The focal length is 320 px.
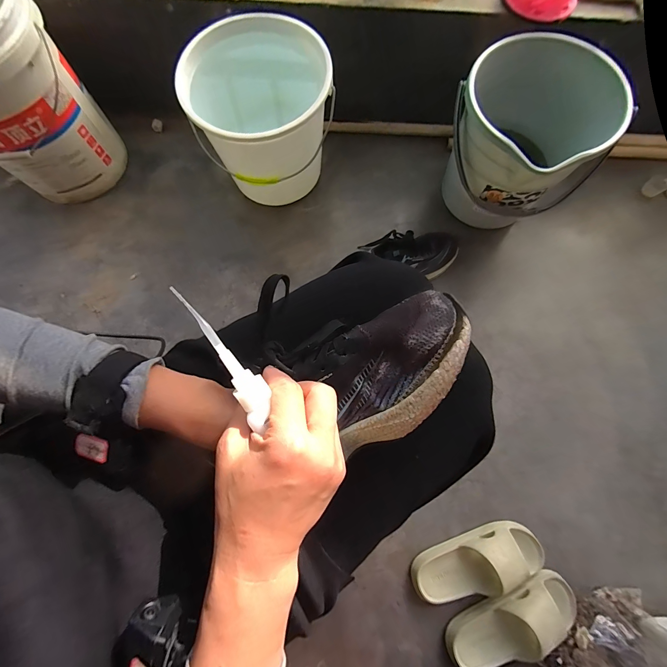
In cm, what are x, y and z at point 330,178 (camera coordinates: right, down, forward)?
(-0.7, -42.2, 86.5)

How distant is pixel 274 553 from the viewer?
0.619 feet

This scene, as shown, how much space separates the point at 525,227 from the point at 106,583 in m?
1.006

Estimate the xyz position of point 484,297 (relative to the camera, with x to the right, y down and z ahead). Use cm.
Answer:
(37.2, -8.9, 78.4)

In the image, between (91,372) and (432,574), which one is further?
(432,574)

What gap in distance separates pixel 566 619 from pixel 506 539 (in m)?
0.170

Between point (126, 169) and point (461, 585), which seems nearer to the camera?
point (461, 585)

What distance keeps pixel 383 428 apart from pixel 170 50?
3.154ft

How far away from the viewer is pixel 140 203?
835 millimetres

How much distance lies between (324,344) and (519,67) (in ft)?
2.576

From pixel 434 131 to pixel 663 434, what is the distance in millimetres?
901

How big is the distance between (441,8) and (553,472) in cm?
100.7

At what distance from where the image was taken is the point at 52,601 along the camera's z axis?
196mm

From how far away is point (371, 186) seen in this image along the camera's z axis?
85.1 cm

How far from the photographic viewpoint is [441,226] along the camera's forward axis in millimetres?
827

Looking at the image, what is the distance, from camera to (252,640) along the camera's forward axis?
0.179 m

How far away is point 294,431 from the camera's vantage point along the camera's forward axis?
0.185 m

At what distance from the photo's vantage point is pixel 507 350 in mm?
748

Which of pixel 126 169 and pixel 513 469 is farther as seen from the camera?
pixel 126 169

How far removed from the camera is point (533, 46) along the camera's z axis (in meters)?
0.620

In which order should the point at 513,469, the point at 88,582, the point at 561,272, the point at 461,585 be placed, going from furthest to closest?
1. the point at 561,272
2. the point at 513,469
3. the point at 461,585
4. the point at 88,582

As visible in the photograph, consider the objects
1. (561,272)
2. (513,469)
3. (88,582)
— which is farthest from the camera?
(561,272)

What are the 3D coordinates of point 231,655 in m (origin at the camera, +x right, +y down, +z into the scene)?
(-0.056, 0.176, 0.174)
